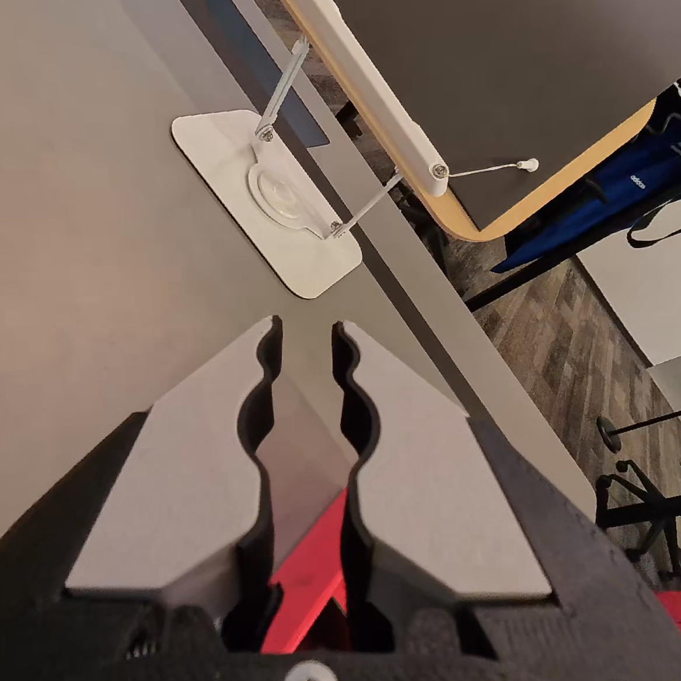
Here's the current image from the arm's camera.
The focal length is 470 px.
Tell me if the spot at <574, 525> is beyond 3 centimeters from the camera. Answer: Yes.
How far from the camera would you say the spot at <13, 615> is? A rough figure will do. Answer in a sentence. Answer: The spot at <13, 615> sits about 5 centimeters away.
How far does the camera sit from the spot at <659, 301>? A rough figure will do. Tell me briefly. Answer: Roughly 432 centimeters.
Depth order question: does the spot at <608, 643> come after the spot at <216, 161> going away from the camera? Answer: No.
